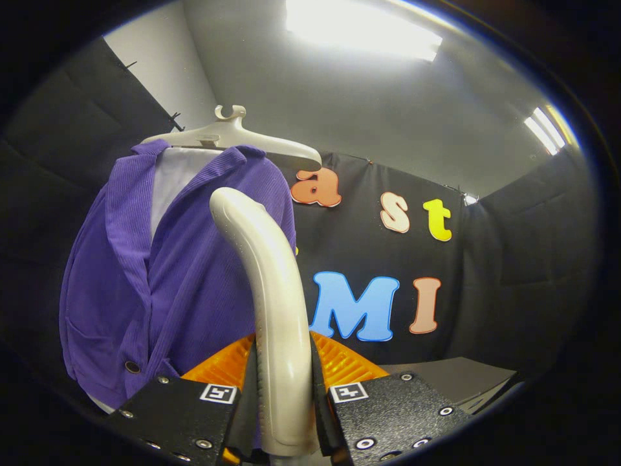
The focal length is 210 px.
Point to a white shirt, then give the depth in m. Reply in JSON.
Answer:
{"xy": [177, 178], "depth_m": 0.264}

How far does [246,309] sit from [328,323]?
0.602 metres

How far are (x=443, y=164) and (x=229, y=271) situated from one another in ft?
10.777

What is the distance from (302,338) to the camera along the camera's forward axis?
10.2 centimetres

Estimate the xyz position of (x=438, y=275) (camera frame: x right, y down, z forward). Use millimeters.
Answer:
(615, 219, 861)

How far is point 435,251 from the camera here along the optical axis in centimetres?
91.1

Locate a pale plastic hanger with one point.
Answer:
(231, 133)

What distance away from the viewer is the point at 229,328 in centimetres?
19.6

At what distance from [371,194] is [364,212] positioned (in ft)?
0.428

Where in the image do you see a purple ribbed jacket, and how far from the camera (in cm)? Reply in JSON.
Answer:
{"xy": [173, 278], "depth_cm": 19.7}

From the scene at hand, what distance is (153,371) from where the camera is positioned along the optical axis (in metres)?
0.132

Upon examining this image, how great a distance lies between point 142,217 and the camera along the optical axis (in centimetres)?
21.8

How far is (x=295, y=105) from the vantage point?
2.219 metres

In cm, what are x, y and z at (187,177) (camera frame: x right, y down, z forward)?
(-17.7, -9.7, 26.6)

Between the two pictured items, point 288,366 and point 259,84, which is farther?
point 259,84

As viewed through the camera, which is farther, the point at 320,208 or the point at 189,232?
the point at 320,208

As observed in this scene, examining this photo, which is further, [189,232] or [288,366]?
[189,232]

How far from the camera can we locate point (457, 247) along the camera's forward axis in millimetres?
944

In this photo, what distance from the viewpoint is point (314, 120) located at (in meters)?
2.447

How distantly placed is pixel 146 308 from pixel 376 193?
3.365ft
